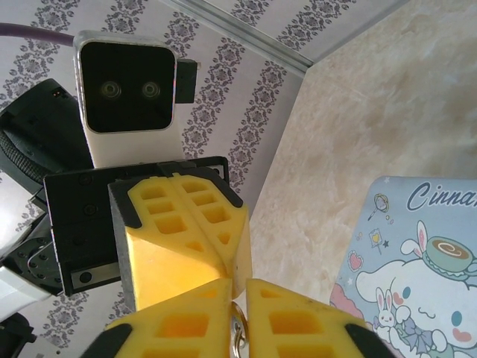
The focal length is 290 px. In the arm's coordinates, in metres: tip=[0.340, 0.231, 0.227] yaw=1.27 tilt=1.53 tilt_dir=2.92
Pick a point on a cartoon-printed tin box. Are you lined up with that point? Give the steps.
Cartoon-printed tin box: at (417, 269)
Spot straight below the gripper: (240, 292)
Error right in the image ≈ -0.010 m, after correcting for the viewing angle (in raw pixels, the point is right of the landing spot)
Error up in the image ≈ 0.074 m
Image right, in the arm's axes = (cos(yaw), sin(yaw)) = (cos(1.27), sin(1.27)) = (0.296, 0.955)
Image up, in the arm's axes = (-sin(yaw), cos(yaw)) = (-0.955, 0.296)
Move = error right · image right + error up · image up = -0.010 · (0.296, 0.955) + 0.074 · (-0.955, 0.296) = (-0.074, 0.012) m
Target = tip + move = (0.340, 0.231) + (-0.074, 0.012) = (0.266, 0.243) m
Length of the move = √((-0.074)² + 0.012²) = 0.075 m
Lined up (within 0.02 m)? 0.075 ≥ 0.02, so no
